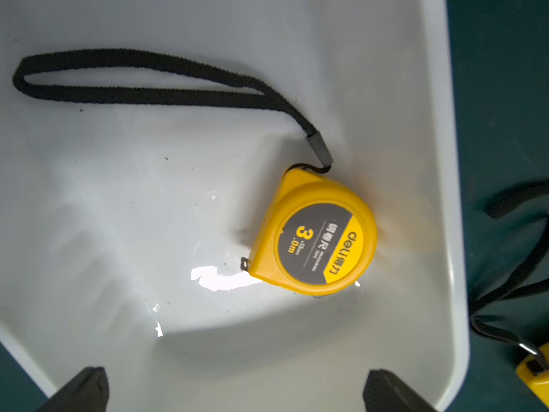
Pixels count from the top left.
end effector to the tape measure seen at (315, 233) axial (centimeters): 5.6
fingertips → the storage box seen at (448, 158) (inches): 3.7
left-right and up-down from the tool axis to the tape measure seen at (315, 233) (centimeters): right by 3.7, up by 2.5
